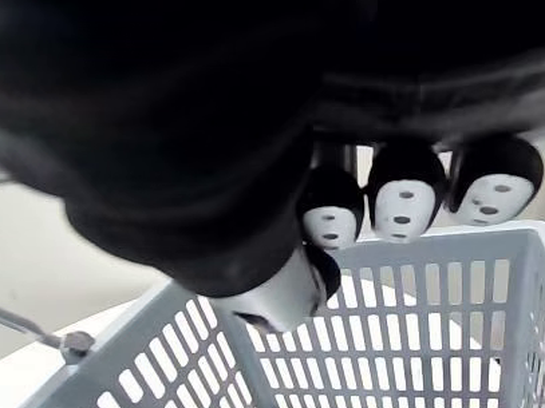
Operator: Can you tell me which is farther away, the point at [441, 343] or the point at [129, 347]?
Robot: the point at [441, 343]
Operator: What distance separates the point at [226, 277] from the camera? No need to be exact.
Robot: 3 inches
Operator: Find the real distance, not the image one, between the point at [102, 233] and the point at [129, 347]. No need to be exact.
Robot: 8 inches
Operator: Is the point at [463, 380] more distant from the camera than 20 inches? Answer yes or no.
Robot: no
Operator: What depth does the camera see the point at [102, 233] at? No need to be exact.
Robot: 3 inches
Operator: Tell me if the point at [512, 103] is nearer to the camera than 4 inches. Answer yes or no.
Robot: yes
